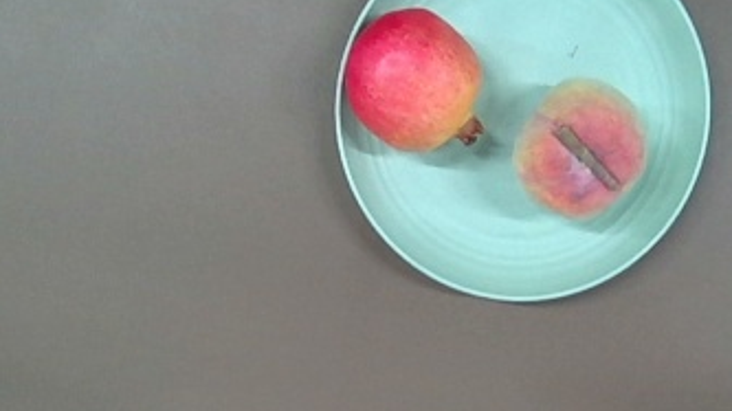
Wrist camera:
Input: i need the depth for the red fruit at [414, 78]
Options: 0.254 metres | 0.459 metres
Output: 0.459 metres
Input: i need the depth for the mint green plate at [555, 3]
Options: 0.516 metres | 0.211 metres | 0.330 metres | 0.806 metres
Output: 0.516 metres
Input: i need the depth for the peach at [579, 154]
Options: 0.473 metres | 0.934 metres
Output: 0.473 metres
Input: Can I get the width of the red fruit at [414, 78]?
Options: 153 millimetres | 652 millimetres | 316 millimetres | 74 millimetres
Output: 74 millimetres
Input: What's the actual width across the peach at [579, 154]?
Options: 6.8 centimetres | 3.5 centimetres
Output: 6.8 centimetres
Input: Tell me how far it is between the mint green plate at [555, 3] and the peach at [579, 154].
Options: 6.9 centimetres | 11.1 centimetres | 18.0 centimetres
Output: 11.1 centimetres
